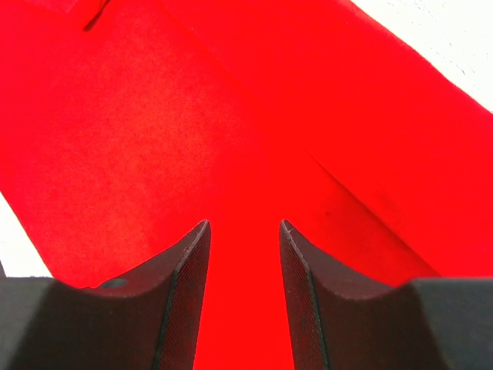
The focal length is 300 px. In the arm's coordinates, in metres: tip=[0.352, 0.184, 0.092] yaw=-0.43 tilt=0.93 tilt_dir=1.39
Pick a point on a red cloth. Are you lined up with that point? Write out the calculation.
Red cloth: pixel (165, 119)
Spot straight below the gripper: (278, 216)
Offset right in the picture ≈ -0.096 m
Offset up in the picture ≈ 0.078 m
Picture right, in the arm's axes = (cos(yaw), sin(yaw)) = (cos(-0.43), sin(-0.43)) = (0.909, -0.417)
Picture up, in the arm's axes = (-sin(yaw), cos(yaw)) = (0.417, 0.909)
Move = offset right · picture right + offset up · picture up = -0.096 · (0.909, -0.417) + 0.078 · (0.417, 0.909) = (-0.055, 0.111) m
Goal = tip + move = (0.352, 0.184) + (-0.055, 0.111) = (0.297, 0.295) m
Distance to move = √((-0.055)² + 0.111²) = 0.124 m
Lined up (within 0.02 m)? 0.124 ≥ 0.02, so no
